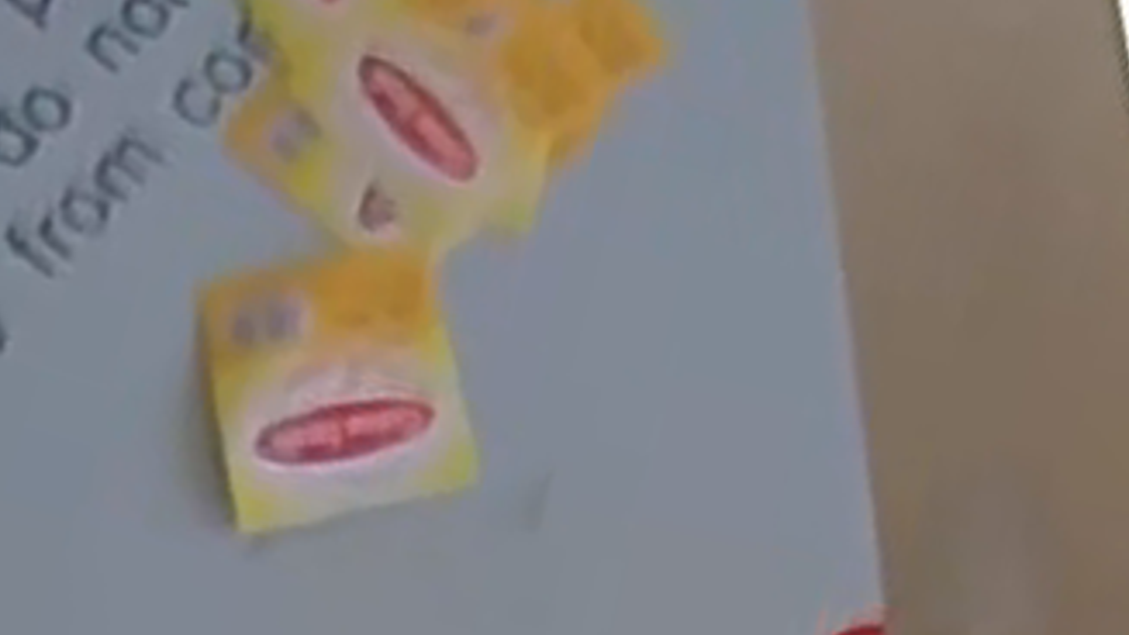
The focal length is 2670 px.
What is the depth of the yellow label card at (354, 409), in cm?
43.9
